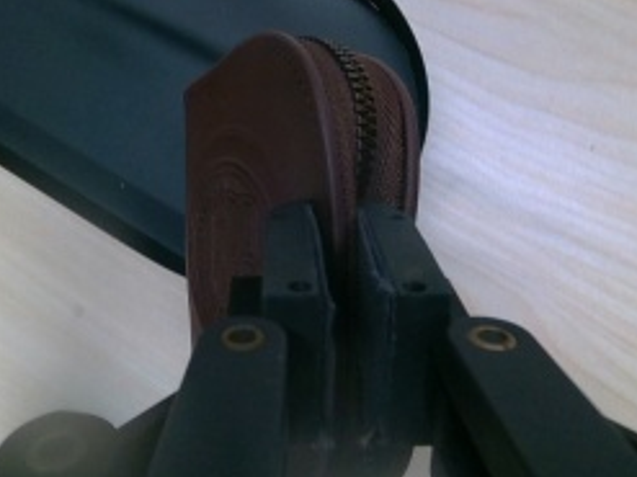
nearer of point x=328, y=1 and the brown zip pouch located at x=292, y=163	the brown zip pouch located at x=292, y=163
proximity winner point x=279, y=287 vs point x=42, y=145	point x=279, y=287
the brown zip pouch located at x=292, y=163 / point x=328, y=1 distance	17.3 centimetres
